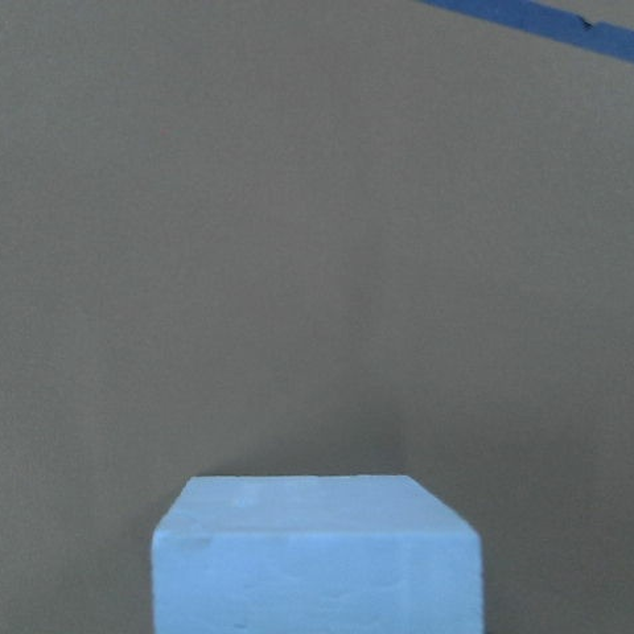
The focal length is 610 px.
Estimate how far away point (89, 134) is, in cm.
18.9
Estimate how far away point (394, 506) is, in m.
0.14
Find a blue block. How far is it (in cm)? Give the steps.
Pixel: (301, 554)
Opposite edges: (152, 554), (480, 554)
Size in the image = 480 - 152 = 328 px
Real size ≈ 6.0 cm
Depth = focal length × real size / size in the image = 610 × 6.0 / 328 = 11.2 cm
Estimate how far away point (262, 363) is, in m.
0.18
